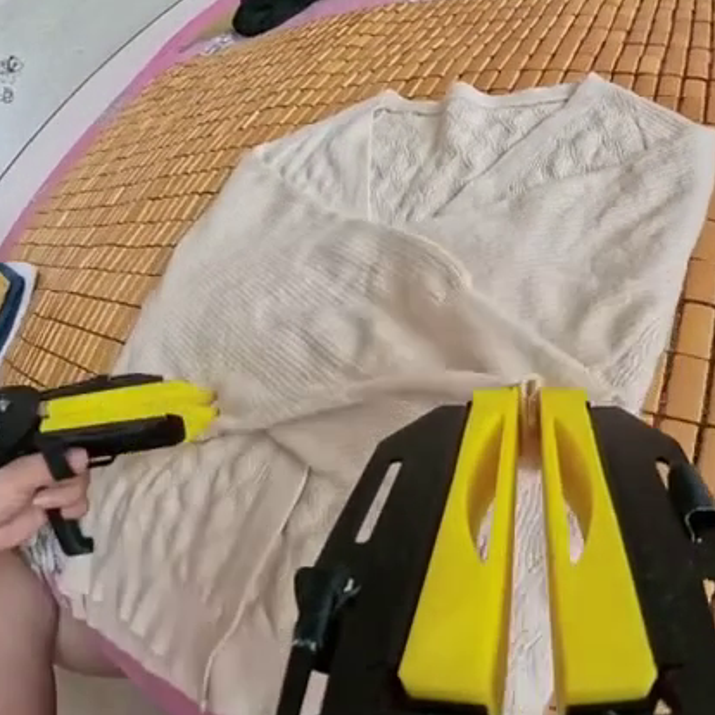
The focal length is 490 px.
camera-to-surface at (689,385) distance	21 centimetres
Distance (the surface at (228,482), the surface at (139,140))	77 centimetres
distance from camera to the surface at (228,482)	31 centimetres
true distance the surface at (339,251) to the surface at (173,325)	16 centimetres
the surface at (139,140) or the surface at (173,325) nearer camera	the surface at (173,325)
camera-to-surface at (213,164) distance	58 centimetres
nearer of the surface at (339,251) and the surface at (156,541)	the surface at (156,541)
